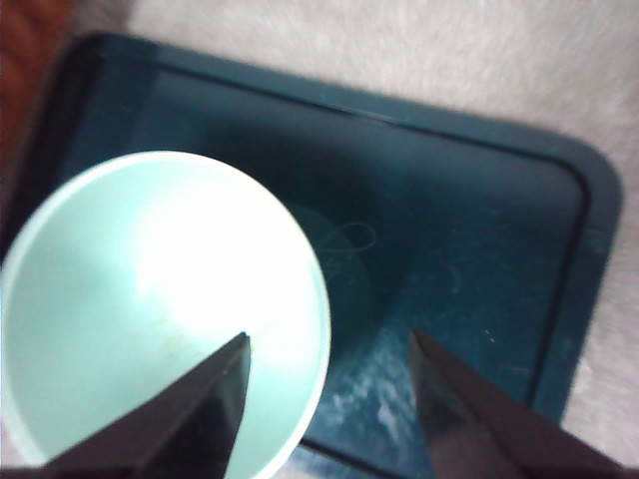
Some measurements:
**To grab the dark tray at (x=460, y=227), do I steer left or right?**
It's right for the dark tray at (x=460, y=227).

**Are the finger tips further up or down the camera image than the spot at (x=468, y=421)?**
The finger tips are further up in the camera image.

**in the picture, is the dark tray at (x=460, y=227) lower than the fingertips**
No.

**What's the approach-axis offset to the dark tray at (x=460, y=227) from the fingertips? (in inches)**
3 in more.

